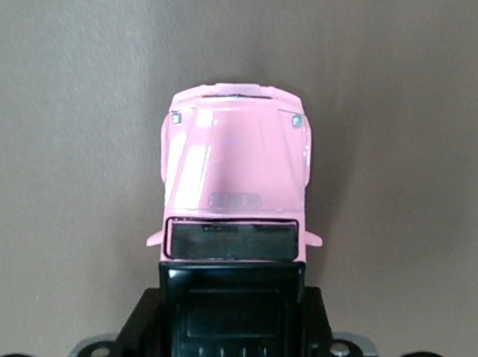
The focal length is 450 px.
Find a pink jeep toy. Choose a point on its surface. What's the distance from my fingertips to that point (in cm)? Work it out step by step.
Where the fingertips would meet: at (231, 310), depth: about 16.4 cm
Pink jeep toy: at (234, 139), depth: about 14.5 cm
Forward = object depth - fingertip depth = 14.5 - 16.4 = -1.9 cm
Right of the fingertips: about 0.2 cm
Down from the fingertips: about -6.3 cm
Straight-line distance = sqrt(forward^2 + right^2 + down^2) = sqrt((-1.9)^2 + 0.2^2 + (-6.3)^2) = 6.6 cm
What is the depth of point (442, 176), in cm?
18.1
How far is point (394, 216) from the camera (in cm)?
18.2
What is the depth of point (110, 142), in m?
0.170
